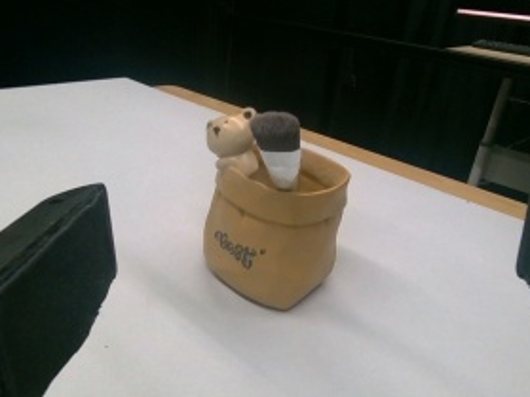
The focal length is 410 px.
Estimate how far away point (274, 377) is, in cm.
19.9
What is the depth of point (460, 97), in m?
1.563
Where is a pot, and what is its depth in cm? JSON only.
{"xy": [274, 230], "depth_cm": 21.8}
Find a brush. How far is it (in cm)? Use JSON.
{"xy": [280, 149], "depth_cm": 18.4}
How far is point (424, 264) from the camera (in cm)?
30.4
